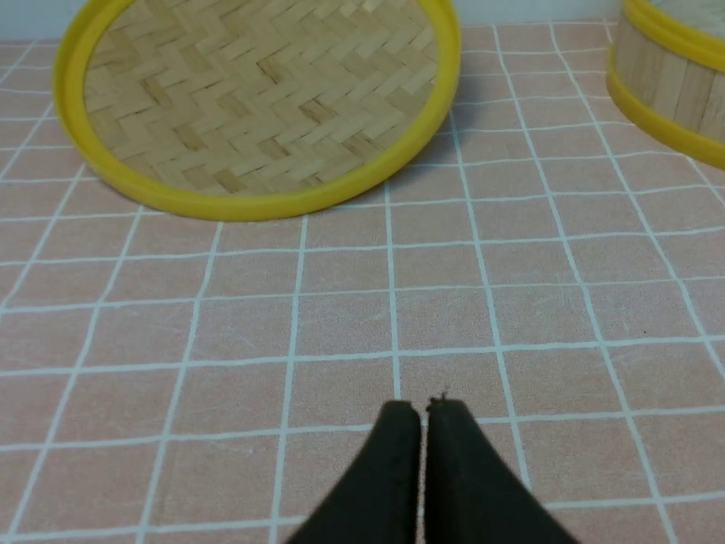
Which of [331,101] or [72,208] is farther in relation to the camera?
[331,101]

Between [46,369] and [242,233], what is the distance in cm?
12.1

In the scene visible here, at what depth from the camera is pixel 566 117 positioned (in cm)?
46.6

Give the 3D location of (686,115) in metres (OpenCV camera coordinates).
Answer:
(0.200, -0.097, 0.412)

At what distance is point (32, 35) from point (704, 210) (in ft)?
1.802

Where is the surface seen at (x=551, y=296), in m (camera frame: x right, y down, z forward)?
(0.094, 0.012, 0.335)

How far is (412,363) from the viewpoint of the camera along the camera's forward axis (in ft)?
1.011

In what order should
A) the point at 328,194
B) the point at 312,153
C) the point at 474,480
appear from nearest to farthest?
the point at 474,480, the point at 328,194, the point at 312,153

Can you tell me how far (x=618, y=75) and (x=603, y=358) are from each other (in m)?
0.250

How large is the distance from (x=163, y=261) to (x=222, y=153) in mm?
95

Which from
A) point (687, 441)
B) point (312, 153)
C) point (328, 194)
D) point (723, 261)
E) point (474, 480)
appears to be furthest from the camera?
point (312, 153)

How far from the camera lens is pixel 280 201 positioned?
391mm

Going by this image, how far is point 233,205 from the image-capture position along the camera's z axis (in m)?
0.393

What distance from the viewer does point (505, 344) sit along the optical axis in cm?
31.3

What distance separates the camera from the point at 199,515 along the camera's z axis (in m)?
0.259

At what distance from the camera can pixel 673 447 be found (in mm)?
266

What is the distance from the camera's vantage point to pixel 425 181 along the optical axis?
41.7cm

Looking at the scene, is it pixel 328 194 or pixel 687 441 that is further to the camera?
pixel 328 194

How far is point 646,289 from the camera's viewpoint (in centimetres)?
33.5

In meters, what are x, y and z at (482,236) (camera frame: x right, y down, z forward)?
(0.067, -0.020, 0.374)

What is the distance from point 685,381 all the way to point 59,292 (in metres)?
0.304

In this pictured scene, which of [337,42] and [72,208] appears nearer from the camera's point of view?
[72,208]

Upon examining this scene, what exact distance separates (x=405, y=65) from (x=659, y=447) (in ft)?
0.975
